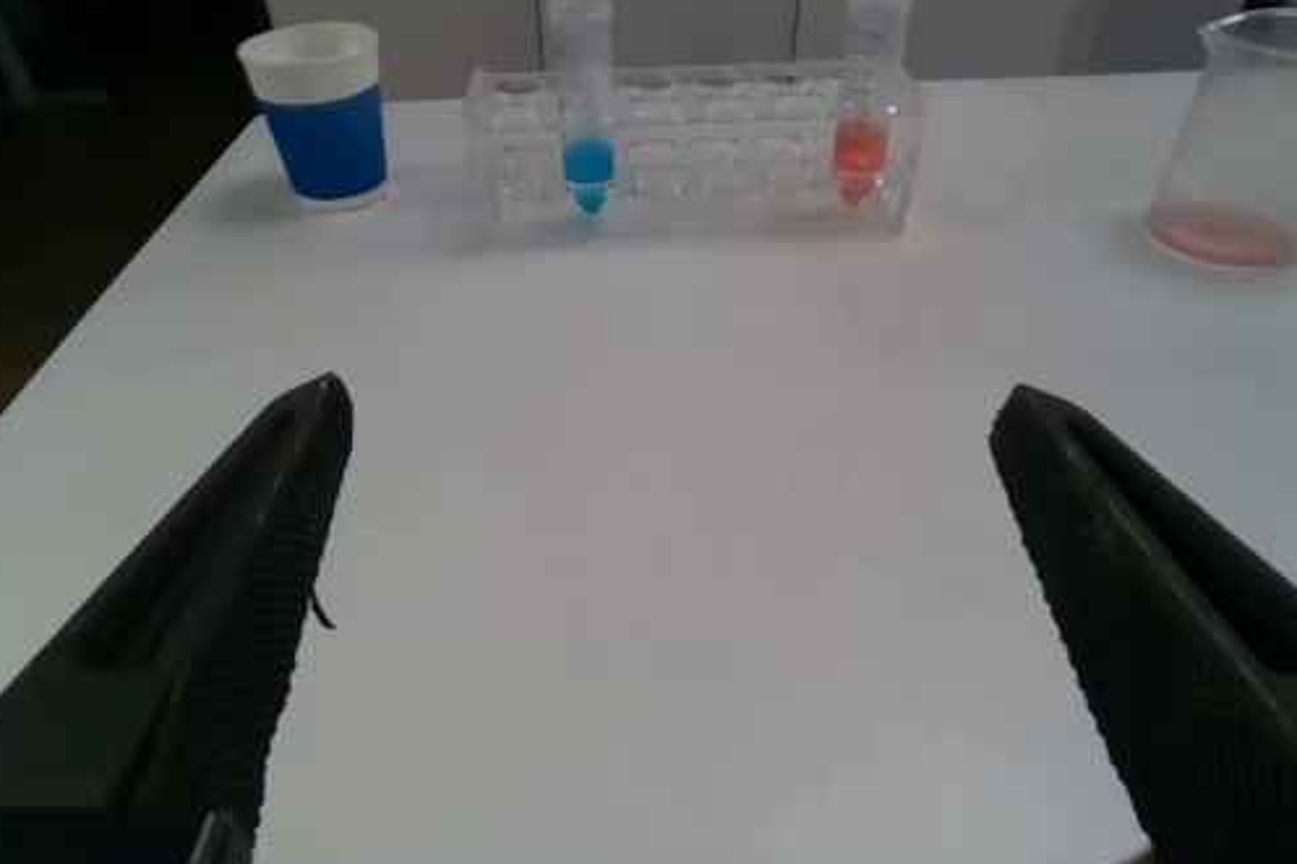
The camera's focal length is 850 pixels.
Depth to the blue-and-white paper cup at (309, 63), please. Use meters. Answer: 0.450 meters
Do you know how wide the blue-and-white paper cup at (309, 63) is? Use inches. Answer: 2.4 inches
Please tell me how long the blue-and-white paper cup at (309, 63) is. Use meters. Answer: 0.107 meters
